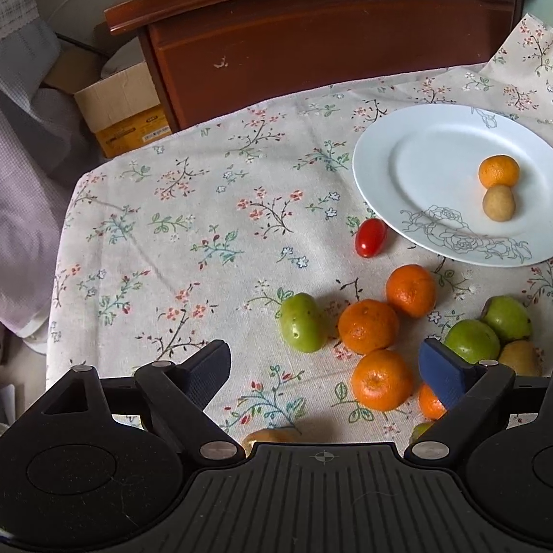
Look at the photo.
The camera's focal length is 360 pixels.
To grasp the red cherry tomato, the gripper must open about 0.020 m.
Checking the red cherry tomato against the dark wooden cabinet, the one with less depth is the red cherry tomato.
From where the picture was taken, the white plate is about 0.325 m away.
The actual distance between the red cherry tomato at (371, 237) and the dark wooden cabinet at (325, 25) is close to 0.241 m.
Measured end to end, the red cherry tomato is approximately 0.030 m.
